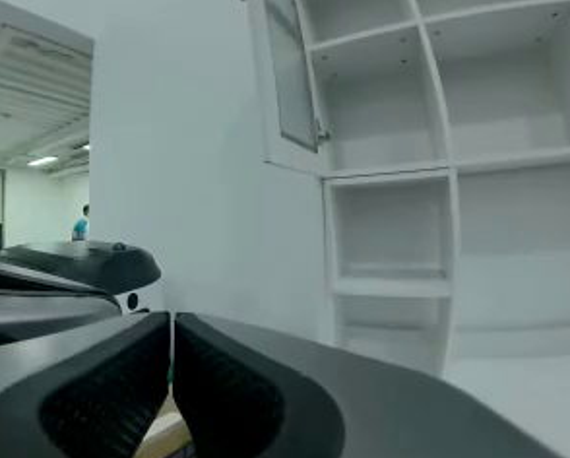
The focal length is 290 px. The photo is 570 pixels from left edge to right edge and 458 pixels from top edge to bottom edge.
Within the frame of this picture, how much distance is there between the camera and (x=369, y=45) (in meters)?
0.661

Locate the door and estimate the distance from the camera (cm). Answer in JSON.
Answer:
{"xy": [280, 47], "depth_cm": 48.9}

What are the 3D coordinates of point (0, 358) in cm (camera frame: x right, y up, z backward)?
(-6.7, -3.7, -5.0)

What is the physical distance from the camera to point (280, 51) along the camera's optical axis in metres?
0.489

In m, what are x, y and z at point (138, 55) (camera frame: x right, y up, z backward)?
(-0.692, 0.876, -1.173)

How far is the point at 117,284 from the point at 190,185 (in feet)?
1.639

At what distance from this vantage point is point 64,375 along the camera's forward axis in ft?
0.181

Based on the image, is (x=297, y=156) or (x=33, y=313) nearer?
(x=33, y=313)

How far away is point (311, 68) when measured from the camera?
2.148 feet

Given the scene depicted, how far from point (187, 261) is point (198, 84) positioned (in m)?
0.727

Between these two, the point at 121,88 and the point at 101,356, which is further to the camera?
the point at 121,88

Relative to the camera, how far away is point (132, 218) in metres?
1.243

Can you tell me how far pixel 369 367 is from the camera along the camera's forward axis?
0.281ft

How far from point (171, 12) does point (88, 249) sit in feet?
3.753

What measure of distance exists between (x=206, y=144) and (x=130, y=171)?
1.536ft

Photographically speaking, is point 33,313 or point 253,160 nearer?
point 33,313

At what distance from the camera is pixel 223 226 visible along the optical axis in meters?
1.066

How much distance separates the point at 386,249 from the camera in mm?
869
